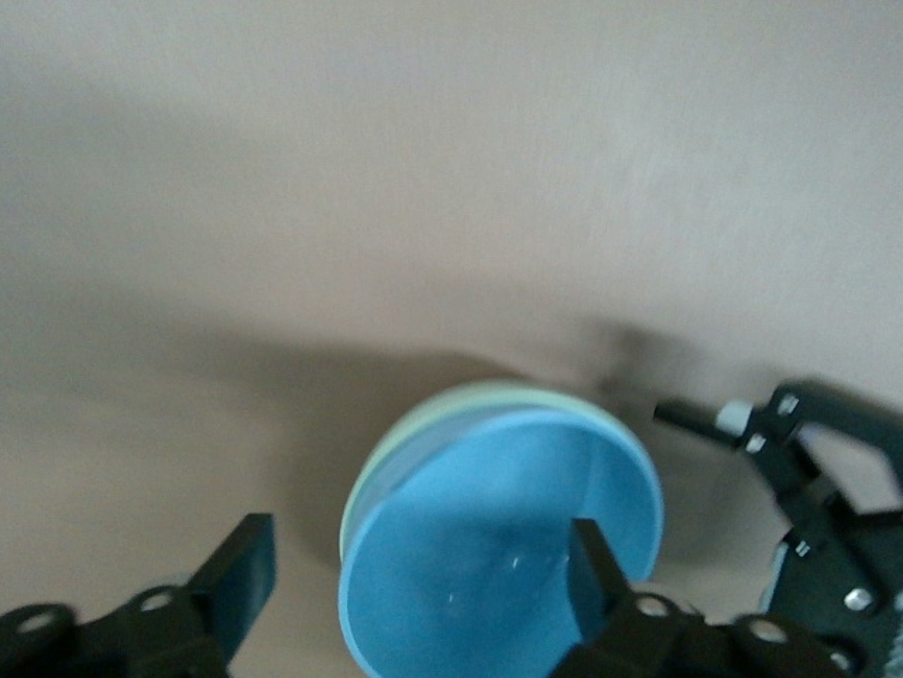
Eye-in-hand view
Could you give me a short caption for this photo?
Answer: Black robot grippers reach around a blue bowl nested in a pale green one on a plain light surface.
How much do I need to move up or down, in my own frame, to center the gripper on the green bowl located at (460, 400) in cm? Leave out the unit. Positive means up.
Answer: 3.7
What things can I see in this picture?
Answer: There is a blue bowl, a pale green bowl, black gripper jaws along the bottom, another black mechanical arm part on the right, and a plain light surface with shadows.
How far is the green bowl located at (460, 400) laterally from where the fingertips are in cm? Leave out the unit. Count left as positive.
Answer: -1.2
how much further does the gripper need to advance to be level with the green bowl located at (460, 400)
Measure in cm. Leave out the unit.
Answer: 5.1
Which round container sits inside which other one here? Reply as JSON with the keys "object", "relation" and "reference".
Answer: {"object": "blue bowl", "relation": "in", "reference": "pale green bowl"}
